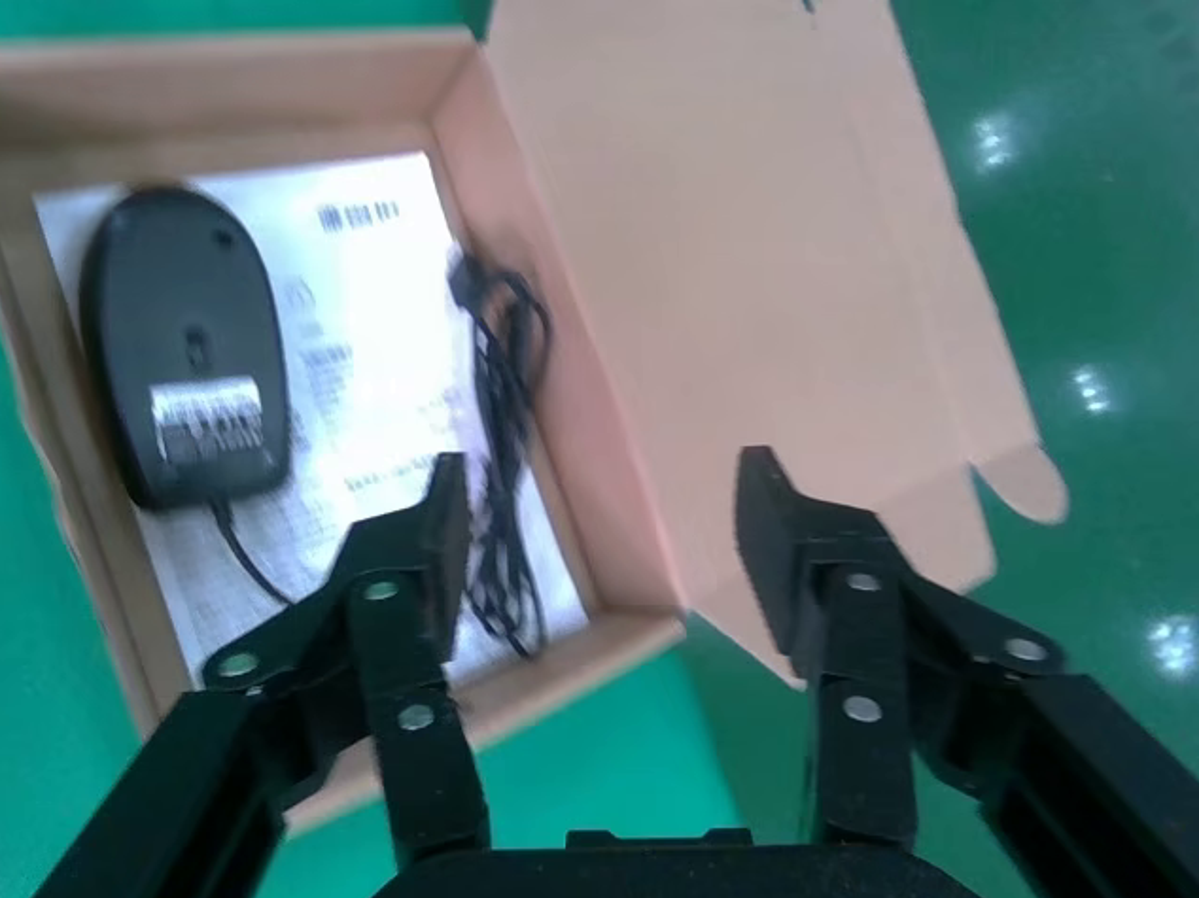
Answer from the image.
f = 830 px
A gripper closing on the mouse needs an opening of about 5.8 centimeters.
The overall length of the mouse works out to 10.4 centimeters.
